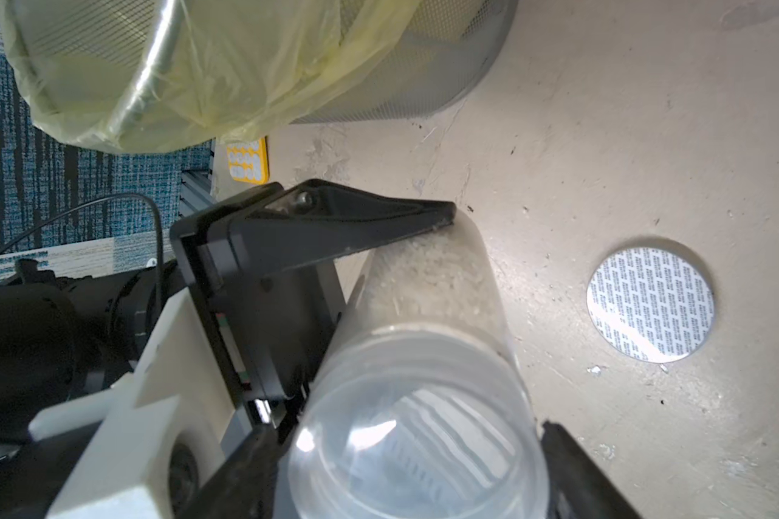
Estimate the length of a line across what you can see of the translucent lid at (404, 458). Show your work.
True span ≈ 5.3 cm
Edges: (290, 458), (543, 458)
Span in the image = 543 - 290 = 253 px
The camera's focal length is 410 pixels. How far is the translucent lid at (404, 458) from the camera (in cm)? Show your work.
Distance = focal length · true span / span in the image = 410 · 5.3 / 253 = 8.6 cm
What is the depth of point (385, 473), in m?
0.087
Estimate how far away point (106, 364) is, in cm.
18.0
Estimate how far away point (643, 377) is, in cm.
32.7
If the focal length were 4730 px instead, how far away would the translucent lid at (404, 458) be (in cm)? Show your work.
Distance = focal length · true span / span in the image = 4730 · 5.3 / 253 = 99.1 cm
